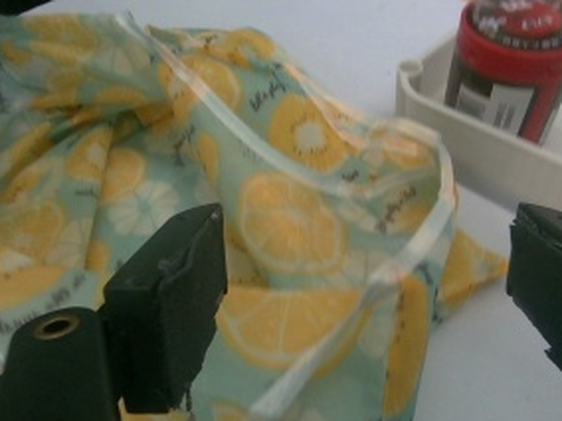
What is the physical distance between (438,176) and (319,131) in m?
0.070

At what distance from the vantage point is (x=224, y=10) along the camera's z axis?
0.411 m

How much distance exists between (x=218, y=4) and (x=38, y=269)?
313mm

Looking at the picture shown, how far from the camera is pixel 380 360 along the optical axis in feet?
0.503

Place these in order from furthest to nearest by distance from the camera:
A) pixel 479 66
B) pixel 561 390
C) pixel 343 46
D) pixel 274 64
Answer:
pixel 343 46, pixel 274 64, pixel 479 66, pixel 561 390

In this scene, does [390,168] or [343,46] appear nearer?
[390,168]

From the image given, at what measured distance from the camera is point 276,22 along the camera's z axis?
0.386 meters

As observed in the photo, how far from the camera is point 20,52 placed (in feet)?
0.919

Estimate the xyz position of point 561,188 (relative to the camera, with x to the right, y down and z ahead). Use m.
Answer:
(0.142, -0.011, 0.201)

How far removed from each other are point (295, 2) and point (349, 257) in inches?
11.86

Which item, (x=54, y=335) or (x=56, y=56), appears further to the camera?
(x=56, y=56)

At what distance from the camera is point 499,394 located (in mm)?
175

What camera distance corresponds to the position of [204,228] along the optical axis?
91mm

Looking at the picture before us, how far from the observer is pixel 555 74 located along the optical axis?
19.3cm

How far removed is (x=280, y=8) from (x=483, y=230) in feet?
0.946

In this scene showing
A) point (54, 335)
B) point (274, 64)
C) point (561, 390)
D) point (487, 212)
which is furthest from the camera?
point (274, 64)

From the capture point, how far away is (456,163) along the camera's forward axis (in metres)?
0.244

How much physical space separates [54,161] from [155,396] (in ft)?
0.810

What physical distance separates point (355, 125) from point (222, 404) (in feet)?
0.520

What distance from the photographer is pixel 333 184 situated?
8.62 inches

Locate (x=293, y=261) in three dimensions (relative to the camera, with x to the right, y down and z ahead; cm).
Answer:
(0.7, 2.3, 19.6)

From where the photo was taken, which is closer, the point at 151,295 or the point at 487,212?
the point at 151,295

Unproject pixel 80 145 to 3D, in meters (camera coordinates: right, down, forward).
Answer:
(-0.125, -0.041, 0.286)
